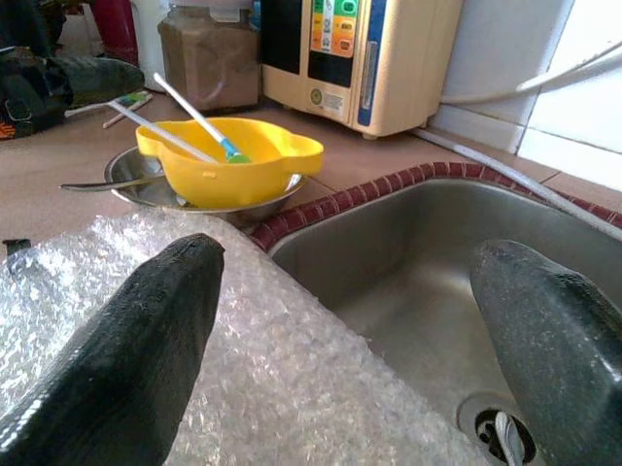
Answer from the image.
Input: whats closer to the camera the spot at pixel (308, 371) or the spot at pixel (409, 29)
Output: the spot at pixel (308, 371)
Input: Need the camera-distance difference: the spot at pixel (142, 41) minus the spot at pixel (293, 179). Roughly is fine.
Output: 27 cm
Input: Which of the spot at pixel (212, 97) and the spot at pixel (283, 321) is at the greater distance from the camera?
Output: the spot at pixel (212, 97)
Input: does the spot at pixel (145, 192) exceed 50 cm in distance from the camera
Yes or no?
Output: no
